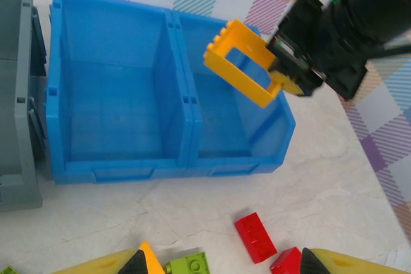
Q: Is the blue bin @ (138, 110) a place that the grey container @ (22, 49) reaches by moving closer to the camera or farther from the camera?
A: farther
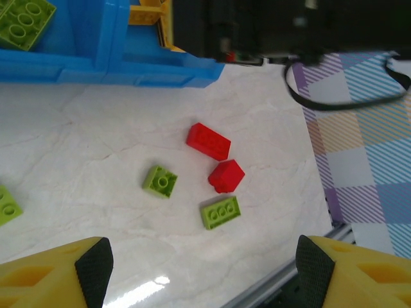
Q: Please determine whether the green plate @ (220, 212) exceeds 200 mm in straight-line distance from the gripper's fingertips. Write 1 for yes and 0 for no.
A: 1
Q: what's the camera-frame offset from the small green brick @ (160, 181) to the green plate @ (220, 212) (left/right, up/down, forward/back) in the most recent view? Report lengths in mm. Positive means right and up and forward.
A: (79, -50, 47)
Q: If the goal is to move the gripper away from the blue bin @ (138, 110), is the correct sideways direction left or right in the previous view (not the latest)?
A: right
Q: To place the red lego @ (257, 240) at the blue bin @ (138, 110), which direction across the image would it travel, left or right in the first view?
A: left
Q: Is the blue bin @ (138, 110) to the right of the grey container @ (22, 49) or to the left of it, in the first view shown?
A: right
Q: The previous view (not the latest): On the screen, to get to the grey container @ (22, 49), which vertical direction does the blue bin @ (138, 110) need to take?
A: up
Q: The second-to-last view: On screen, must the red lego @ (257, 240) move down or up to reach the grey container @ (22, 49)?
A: up
